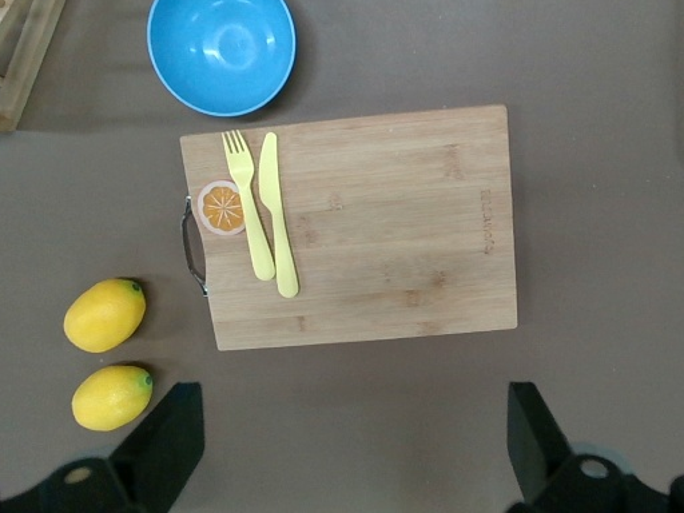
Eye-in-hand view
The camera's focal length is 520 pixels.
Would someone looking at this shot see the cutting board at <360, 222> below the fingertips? no
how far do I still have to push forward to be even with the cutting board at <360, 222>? about 37.4 centimeters
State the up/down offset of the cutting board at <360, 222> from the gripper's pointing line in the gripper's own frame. up by 0.4 centimeters
